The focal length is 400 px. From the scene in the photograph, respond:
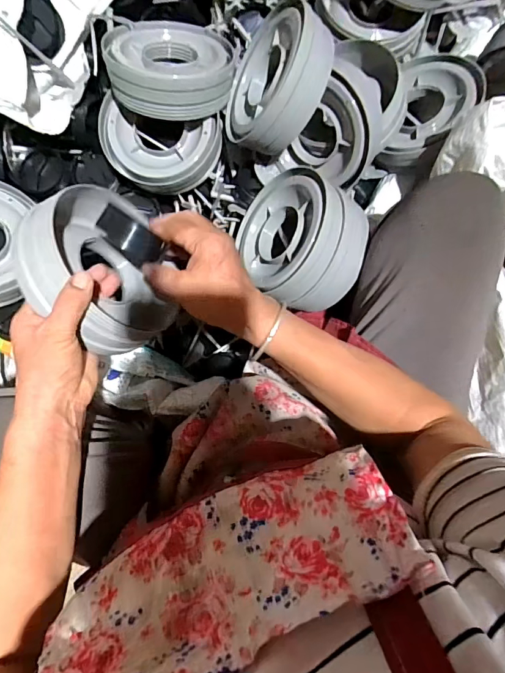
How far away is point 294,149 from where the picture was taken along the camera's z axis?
0.561 m

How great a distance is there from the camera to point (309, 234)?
1.467 feet

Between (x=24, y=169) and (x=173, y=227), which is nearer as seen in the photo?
(x=173, y=227)

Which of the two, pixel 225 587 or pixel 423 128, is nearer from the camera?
pixel 225 587

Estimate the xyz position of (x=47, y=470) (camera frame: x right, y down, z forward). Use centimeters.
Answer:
(-16.2, 10.7, 31.9)

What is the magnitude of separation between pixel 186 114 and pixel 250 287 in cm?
31.3

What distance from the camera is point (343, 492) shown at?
24.0 centimetres

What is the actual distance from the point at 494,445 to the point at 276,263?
0.377 metres

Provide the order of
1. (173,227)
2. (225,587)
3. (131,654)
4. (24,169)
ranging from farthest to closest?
(24,169)
(173,227)
(225,587)
(131,654)

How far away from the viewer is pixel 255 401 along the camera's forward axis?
415 millimetres

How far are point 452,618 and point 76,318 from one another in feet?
0.992

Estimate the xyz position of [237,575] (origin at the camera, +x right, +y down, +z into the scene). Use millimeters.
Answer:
(-9, 146, 240)

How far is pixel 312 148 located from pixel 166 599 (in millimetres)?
554

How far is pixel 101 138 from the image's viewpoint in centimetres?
55.6

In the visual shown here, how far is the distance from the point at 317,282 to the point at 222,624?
34.7 centimetres

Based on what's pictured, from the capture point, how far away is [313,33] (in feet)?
1.453

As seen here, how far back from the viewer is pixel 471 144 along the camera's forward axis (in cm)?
46.0

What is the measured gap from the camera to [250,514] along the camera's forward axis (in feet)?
0.882

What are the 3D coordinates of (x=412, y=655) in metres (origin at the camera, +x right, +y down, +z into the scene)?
(0.064, 0.128, 0.155)

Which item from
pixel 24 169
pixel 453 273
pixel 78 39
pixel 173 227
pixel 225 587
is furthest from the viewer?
pixel 24 169

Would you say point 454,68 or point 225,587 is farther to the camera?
point 454,68

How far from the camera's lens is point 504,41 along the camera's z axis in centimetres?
52.9

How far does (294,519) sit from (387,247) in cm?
30.3
